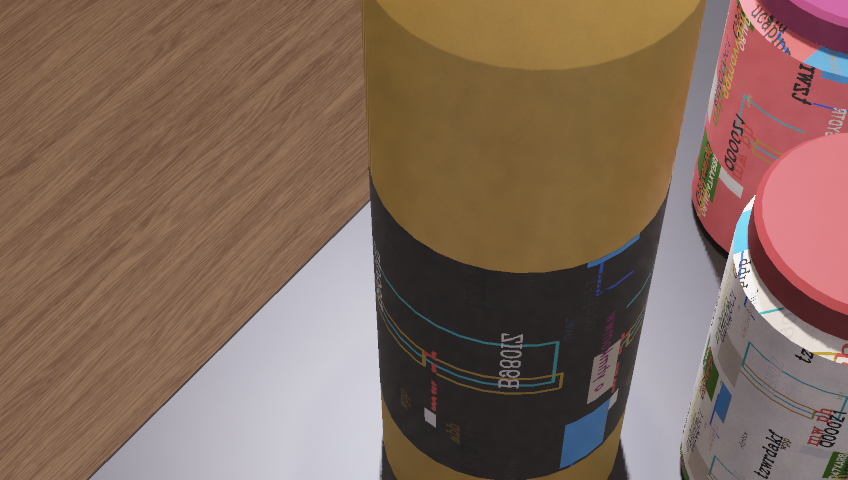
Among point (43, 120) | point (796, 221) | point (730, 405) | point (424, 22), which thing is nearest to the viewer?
point (424, 22)

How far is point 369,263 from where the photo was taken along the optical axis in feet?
1.935

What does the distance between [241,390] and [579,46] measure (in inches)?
10.47

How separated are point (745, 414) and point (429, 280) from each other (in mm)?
117

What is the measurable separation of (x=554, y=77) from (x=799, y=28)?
186 millimetres

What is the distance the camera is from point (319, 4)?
6.410ft

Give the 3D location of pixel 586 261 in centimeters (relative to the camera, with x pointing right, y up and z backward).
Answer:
(4.4, -0.6, -39.4)

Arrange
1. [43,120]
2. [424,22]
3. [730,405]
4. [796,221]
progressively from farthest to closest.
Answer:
1. [43,120]
2. [730,405]
3. [796,221]
4. [424,22]

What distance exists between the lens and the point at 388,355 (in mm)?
469

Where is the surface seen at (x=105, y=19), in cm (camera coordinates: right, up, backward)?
(-42.6, 29.5, -193.8)

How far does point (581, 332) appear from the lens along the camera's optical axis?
0.421m

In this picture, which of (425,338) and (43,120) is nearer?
(425,338)

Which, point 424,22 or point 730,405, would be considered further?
point 730,405

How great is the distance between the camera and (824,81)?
1.618 feet

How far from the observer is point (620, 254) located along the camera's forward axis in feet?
1.313

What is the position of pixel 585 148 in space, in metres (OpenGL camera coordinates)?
(0.040, 0.022, -0.355)

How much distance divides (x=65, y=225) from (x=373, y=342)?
122.3cm

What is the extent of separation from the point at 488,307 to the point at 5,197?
4.722ft

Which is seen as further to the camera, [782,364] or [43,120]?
[43,120]

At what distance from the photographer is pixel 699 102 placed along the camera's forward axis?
645 millimetres

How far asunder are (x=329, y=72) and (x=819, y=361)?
150.1 cm

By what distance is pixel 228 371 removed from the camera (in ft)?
1.830

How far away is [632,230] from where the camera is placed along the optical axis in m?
0.396
